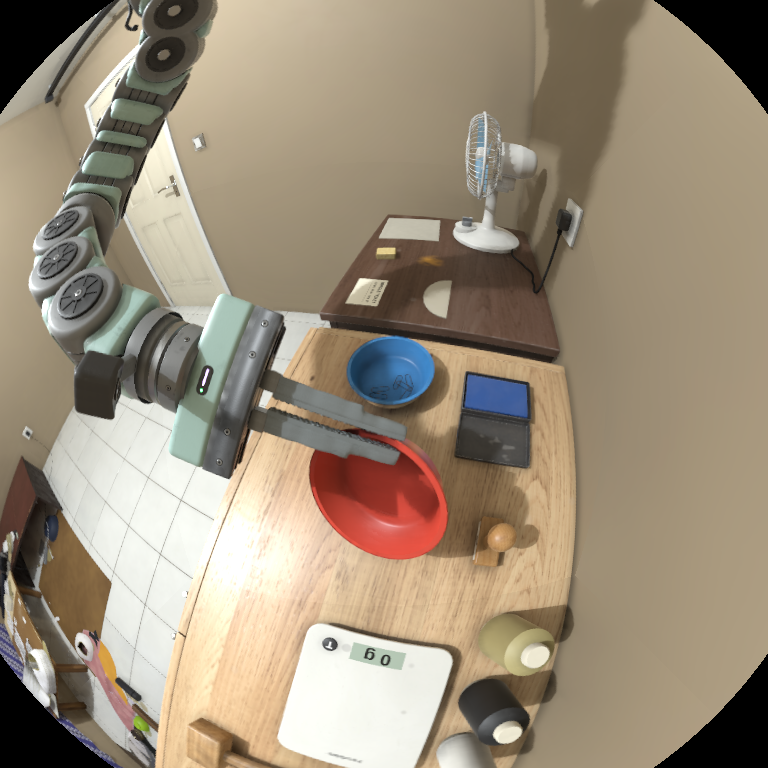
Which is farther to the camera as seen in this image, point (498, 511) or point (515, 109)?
point (515, 109)

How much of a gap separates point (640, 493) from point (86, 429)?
8.975ft

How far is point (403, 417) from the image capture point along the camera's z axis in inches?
16.30

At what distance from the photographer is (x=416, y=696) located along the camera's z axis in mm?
173

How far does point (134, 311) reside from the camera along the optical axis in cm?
13.2

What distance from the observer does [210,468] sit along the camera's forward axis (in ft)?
0.493

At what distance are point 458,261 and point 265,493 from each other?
67.5cm

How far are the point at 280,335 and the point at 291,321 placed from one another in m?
1.602

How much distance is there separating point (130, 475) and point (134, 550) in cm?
43.7

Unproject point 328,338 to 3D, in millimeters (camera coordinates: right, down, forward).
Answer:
(-105, -86, 523)

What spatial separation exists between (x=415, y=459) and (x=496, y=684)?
29.5 centimetres

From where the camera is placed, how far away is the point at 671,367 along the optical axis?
0.561ft

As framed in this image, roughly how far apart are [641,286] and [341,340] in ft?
1.594

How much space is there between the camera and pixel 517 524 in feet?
1.005

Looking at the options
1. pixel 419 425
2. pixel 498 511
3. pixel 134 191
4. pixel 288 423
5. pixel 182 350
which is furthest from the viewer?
pixel 134 191

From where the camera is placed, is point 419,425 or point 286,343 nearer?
point 419,425

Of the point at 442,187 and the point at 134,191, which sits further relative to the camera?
the point at 134,191

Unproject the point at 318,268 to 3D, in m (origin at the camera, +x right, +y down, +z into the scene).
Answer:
(-0.353, -0.623, 1.412)

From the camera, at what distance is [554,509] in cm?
31.0

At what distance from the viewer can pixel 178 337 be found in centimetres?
14.2

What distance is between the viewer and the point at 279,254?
1.381 m

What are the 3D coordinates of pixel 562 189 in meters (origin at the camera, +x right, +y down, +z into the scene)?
(0.408, -0.445, 0.447)

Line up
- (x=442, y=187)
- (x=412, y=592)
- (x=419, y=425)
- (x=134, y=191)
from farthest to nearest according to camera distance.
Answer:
(x=134, y=191), (x=442, y=187), (x=419, y=425), (x=412, y=592)
